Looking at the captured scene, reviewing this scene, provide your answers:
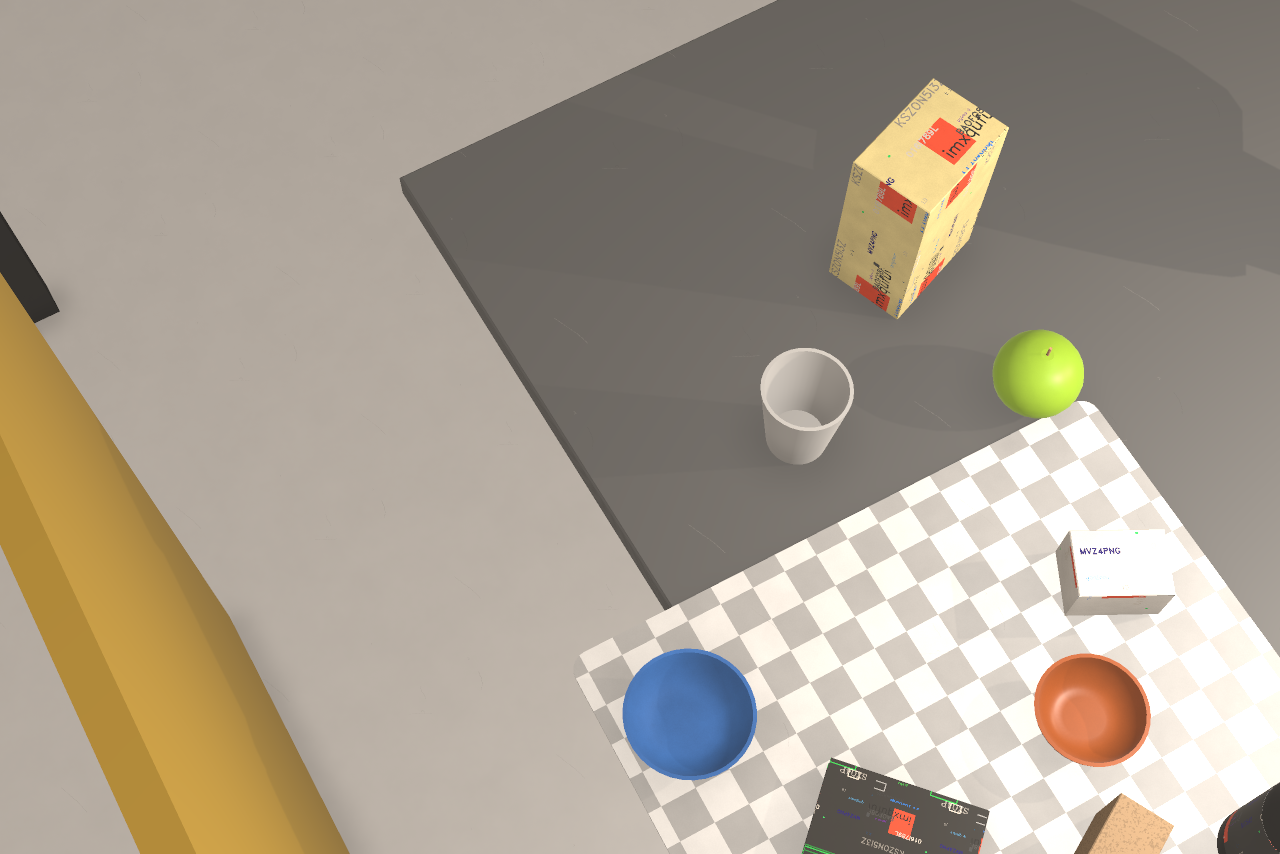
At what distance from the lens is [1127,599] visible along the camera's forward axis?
122.6 cm

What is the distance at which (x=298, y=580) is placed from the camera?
6.662ft

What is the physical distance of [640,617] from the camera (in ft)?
6.608

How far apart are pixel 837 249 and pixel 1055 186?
224 mm

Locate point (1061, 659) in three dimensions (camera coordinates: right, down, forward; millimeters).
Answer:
(314, 173, 1214)

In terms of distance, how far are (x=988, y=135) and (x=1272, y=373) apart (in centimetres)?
32.9

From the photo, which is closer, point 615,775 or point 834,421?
point 834,421

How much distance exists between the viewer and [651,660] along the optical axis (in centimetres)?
120.9

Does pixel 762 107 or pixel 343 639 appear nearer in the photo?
pixel 762 107

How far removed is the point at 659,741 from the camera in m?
1.208

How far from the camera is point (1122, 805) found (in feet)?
3.693

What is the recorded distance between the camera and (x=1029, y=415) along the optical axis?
1.303m

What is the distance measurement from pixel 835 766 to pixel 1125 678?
22.9 centimetres

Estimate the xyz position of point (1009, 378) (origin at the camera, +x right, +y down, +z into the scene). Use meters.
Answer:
(0.292, -0.038, 1.289)

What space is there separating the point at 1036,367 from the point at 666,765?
0.423 m

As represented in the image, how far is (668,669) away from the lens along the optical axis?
1219 mm

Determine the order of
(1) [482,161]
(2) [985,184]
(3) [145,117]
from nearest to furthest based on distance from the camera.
(2) [985,184], (1) [482,161], (3) [145,117]
